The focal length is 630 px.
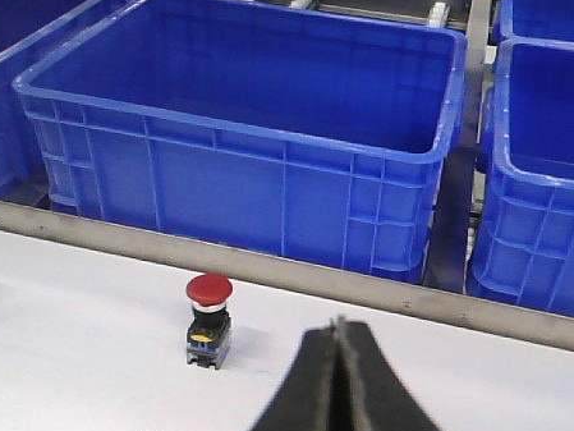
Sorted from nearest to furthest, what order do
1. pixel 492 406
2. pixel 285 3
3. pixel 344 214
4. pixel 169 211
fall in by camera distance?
pixel 492 406
pixel 344 214
pixel 169 211
pixel 285 3

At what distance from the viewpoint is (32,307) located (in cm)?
61.5

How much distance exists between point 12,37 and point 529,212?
2.603ft

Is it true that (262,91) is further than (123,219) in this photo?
Yes

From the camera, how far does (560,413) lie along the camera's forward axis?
1.713ft

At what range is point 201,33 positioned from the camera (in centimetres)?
86.3

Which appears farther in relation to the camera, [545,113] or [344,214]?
[545,113]

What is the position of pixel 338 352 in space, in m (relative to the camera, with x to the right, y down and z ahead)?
(0.008, 0.022, 0.100)

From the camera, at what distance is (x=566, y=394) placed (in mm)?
541

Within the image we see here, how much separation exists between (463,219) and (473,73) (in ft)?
1.362

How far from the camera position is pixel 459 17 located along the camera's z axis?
1.294 metres

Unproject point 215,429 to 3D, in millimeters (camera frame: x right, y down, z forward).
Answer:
(-55, 164, 496)

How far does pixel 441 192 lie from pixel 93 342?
0.413 m

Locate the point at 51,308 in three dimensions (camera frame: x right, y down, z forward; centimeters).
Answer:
(-22.1, 8.7, 61.4)

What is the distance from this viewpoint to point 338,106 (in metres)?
0.860

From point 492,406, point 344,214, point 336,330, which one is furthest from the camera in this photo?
point 344,214

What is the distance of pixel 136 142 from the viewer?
24.36 inches

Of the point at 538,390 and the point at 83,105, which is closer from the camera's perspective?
the point at 538,390

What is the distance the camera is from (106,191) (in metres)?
0.672

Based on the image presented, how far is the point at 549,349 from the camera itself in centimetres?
59.0

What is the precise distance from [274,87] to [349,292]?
1.172 feet

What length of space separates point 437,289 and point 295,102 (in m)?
0.380

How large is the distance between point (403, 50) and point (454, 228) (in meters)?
0.251
